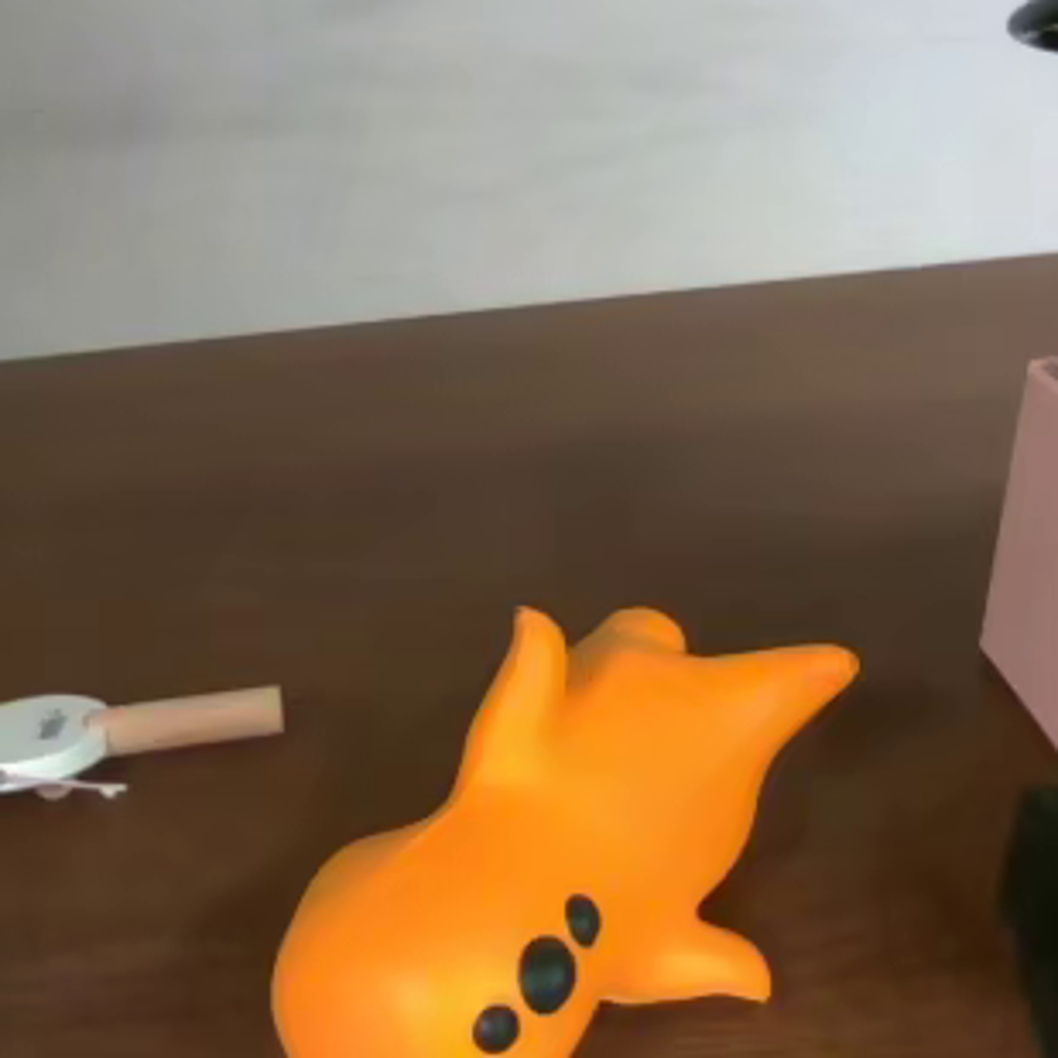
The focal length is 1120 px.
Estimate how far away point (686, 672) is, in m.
0.272
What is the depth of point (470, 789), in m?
0.239
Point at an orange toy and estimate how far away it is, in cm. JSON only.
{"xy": [494, 915], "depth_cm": 21.3}
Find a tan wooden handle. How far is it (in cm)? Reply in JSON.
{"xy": [227, 717], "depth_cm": 34.1}
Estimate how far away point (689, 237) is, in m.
0.606
